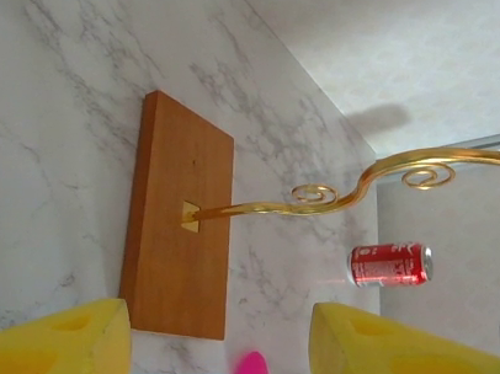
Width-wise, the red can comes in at 6.1cm.
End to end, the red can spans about 12.0cm.
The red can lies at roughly 71.9cm from the camera.
